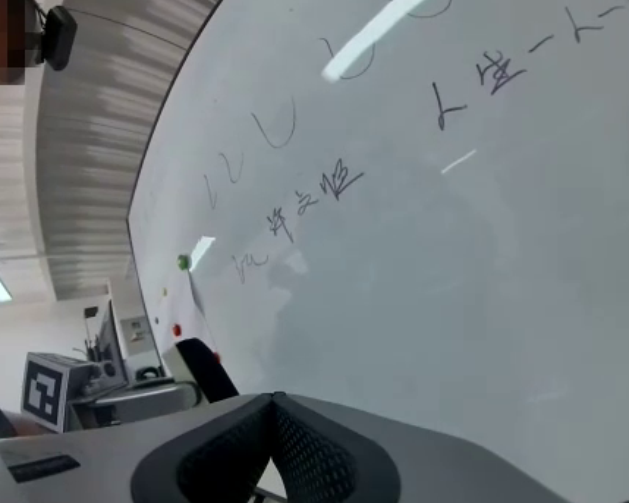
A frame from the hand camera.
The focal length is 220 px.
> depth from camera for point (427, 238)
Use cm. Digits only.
15.6
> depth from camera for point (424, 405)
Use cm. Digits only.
15.0
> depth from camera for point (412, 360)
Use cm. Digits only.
15.9
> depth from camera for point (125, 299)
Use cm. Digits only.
258.0
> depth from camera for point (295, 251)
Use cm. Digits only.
22.2
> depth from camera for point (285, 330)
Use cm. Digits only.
23.4
